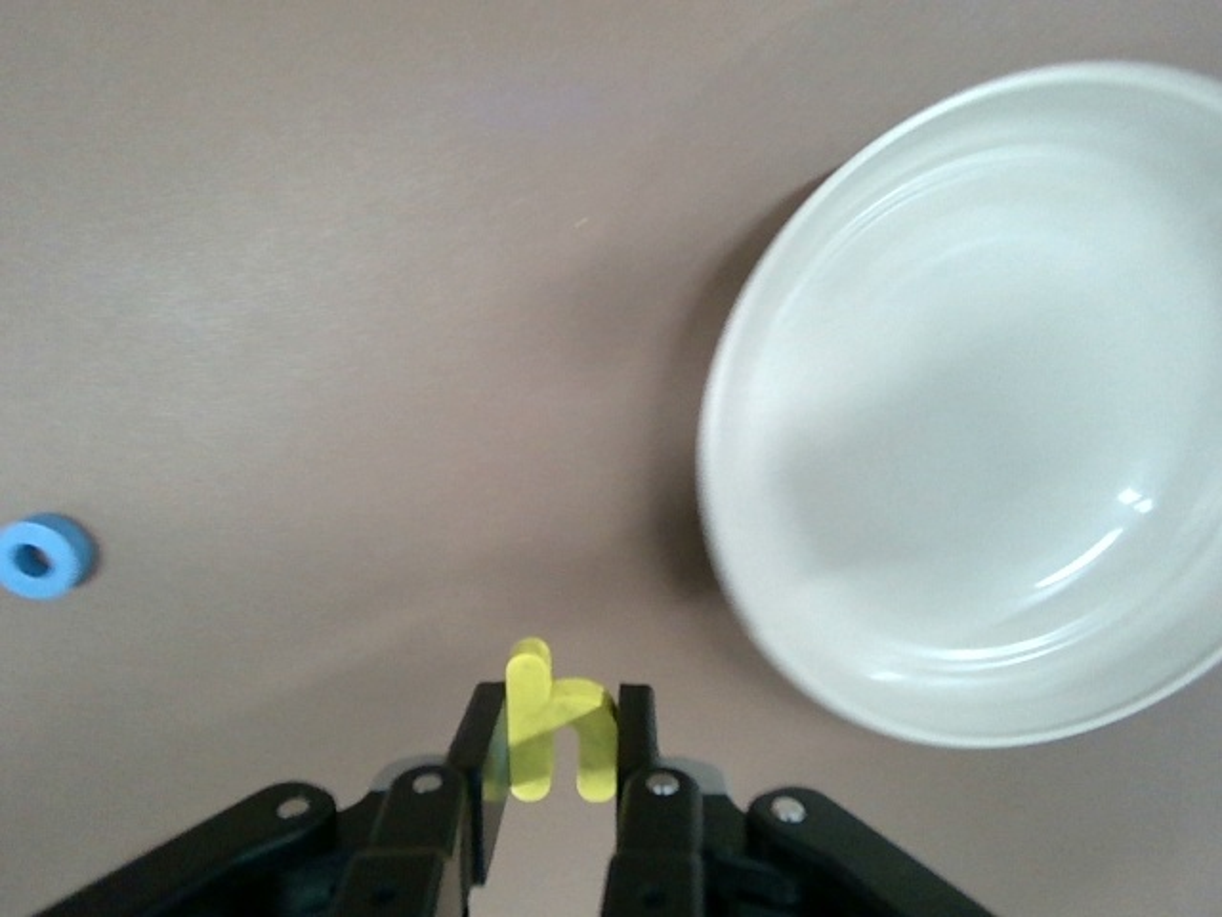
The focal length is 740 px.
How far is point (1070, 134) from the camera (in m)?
0.201
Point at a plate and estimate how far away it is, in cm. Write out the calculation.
Location: (961, 457)
Endpoints: (960, 94), (960, 746)
Size in pixels = 746 − 94 = 652 px
True size ≈ 19.2 cm
Depth = focal length × true size / size in pixels = 740 × 19.2 / 652 = 21.8 cm
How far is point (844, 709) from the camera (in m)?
0.226
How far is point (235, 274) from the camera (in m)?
0.210
